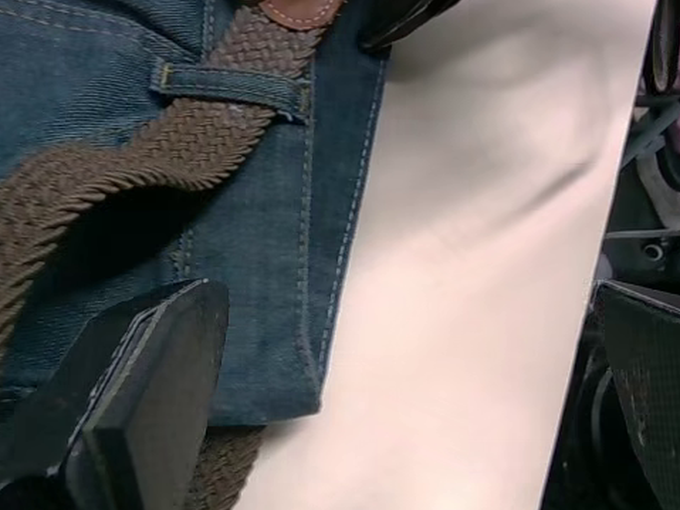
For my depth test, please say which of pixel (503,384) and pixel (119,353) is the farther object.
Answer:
pixel (503,384)
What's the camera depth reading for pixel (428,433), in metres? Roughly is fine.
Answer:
0.20
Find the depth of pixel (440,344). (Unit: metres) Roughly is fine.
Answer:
0.21
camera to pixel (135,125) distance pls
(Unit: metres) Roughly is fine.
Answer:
0.18
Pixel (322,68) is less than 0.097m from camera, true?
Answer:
No
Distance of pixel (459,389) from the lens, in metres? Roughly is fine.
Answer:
0.21
